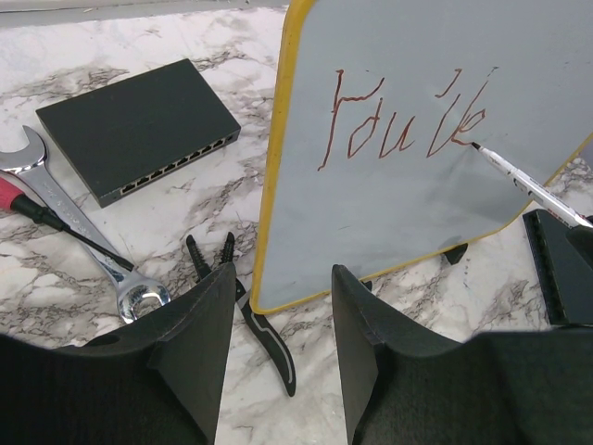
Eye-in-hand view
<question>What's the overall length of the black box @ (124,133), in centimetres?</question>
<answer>15.7</answer>
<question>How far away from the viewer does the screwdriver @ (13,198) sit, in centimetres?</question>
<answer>29.6</answer>
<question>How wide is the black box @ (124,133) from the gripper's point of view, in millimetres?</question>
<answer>105</answer>
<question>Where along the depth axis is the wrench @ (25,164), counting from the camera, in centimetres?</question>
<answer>31.7</answer>
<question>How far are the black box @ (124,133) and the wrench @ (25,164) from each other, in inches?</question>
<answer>3.4</answer>
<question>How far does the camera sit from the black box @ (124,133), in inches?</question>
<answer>13.4</answer>
